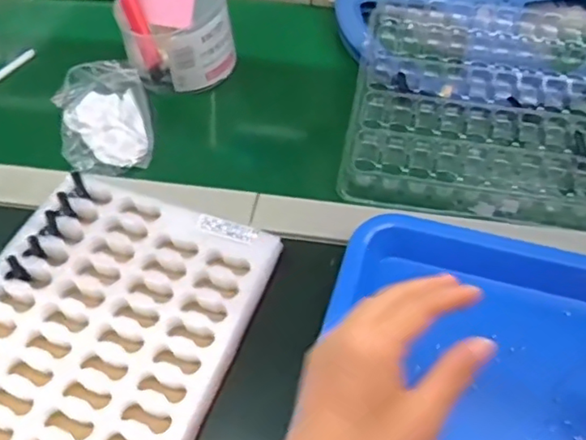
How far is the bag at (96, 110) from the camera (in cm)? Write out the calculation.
Opposite edges: (103, 60), (103, 173)
True size ≈ 10.5 cm
Size in the image = 173 − 60 = 113 px
Focal length ≈ 610 px
Depth = focal length × true size / size in the image = 610 × 10.5 / 113 = 56.7 cm
